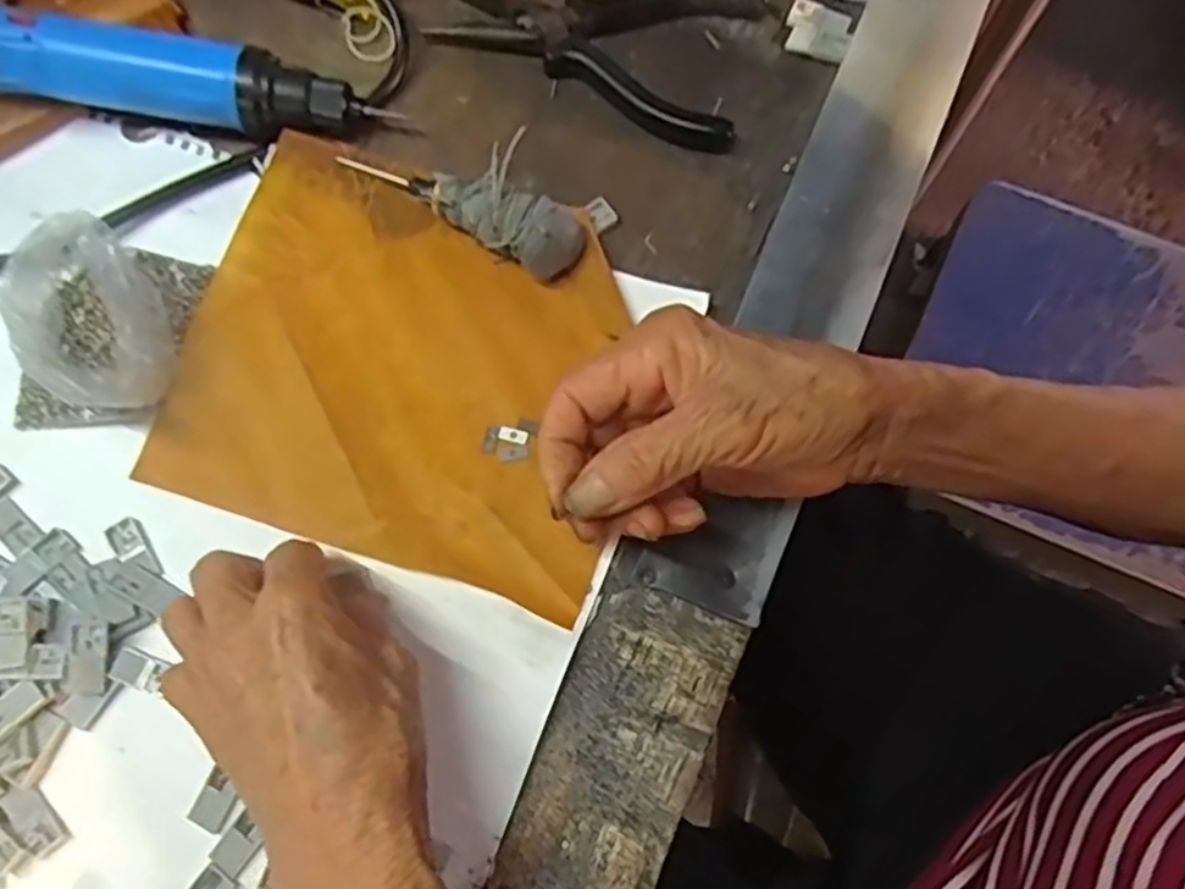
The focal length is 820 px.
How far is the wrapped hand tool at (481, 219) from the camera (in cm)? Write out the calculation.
Edges: (341, 156), (554, 281)
Actual size across the line of sight ≈ 10.7 cm
Apparent size = √((554 - 341)² + (281 - 156)²) = 247 px
Depth = focal length × actual size / apparent size = 820 × 10.7 / 247 = 35.5 cm
